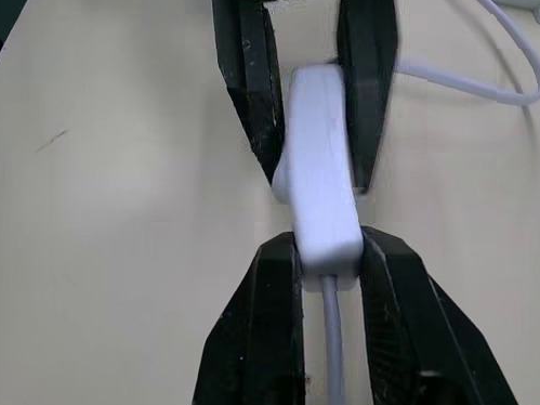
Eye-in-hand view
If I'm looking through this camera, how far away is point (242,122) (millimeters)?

107 millimeters.

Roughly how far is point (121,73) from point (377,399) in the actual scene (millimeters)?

195 millimeters.

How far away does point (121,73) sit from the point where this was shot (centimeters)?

21.5 centimeters.

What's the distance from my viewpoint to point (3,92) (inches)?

8.2 inches.

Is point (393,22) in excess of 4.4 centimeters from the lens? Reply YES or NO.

YES.

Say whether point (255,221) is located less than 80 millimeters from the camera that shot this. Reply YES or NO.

NO.

